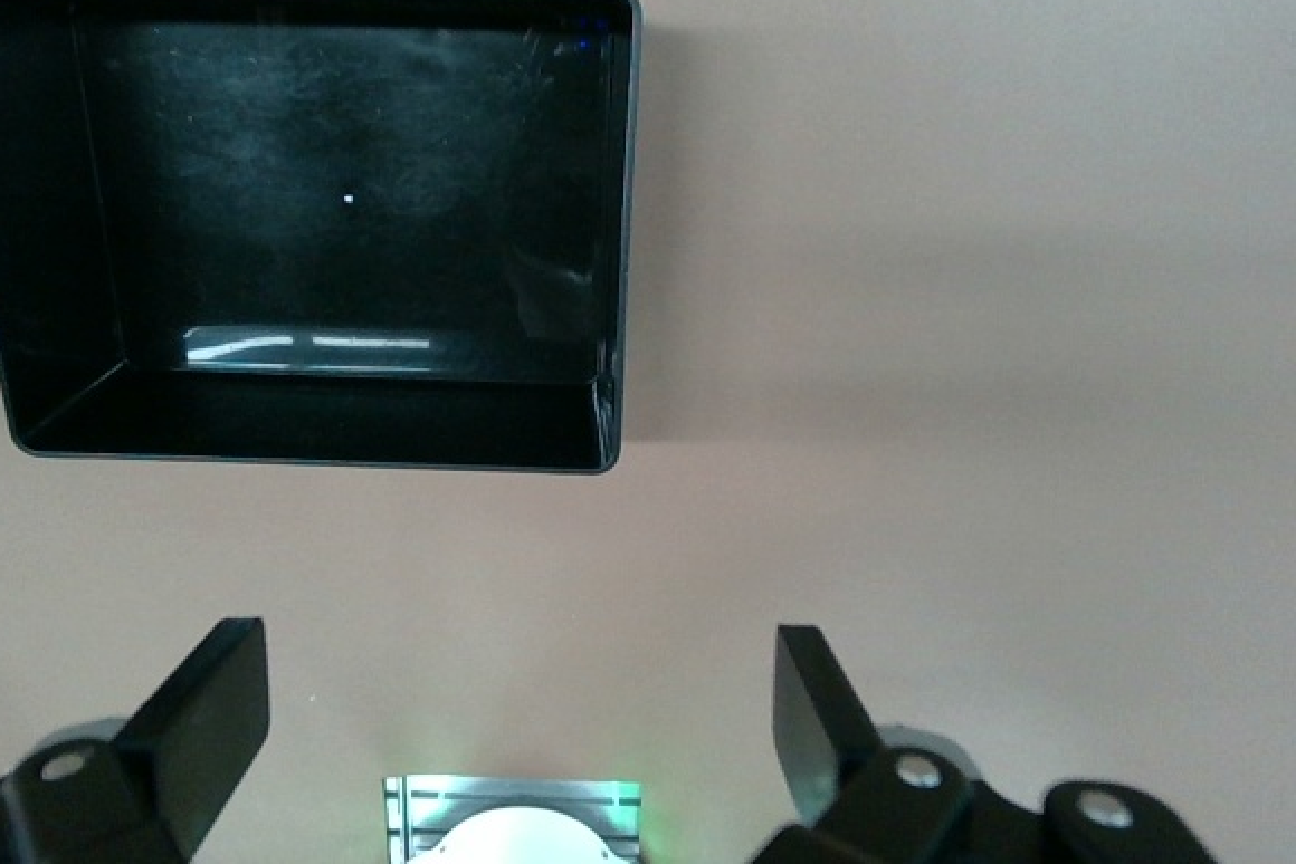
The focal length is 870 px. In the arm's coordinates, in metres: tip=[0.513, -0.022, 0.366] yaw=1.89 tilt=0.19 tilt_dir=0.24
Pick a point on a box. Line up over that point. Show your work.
Box: pixel (622, 217)
Spot straight below the gripper: (570, 244)
Offset right in the picture ≈ 0.027 m
Offset up in the picture ≈ 0.032 m
Picture right, in the arm's axes = (cos(yaw), sin(yaw)) = (cos(1.89), sin(1.89)) = (-0.314, 0.949)
Picture up, in the arm's axes = (-sin(yaw), cos(yaw)) = (-0.949, -0.314)
Move = offset right · picture right + offset up · picture up = 0.027 · (-0.314, 0.949) + 0.032 · (-0.949, -0.314) = (-0.039, 0.016) m
Goal = tip + move = (0.513, -0.022) + (-0.039, 0.016) = (0.474, -0.006) m
Distance to move = √((-0.039)² + 0.016²) = 0.042 m
Already lined up (within 0.02 m)? 0.042 ≥ 0.02, so no
